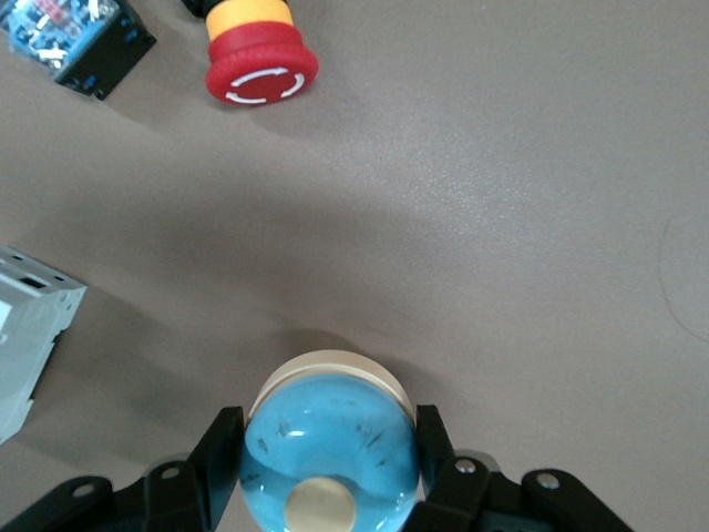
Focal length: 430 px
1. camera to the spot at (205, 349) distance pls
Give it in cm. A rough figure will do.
Approximately 18cm.
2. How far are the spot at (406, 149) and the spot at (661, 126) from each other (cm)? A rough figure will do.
Approximately 10cm.
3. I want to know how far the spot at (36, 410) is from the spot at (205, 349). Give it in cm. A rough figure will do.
Approximately 8cm.
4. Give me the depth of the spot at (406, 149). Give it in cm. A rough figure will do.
Approximately 17cm.
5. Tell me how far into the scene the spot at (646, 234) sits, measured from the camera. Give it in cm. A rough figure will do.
Approximately 18cm.
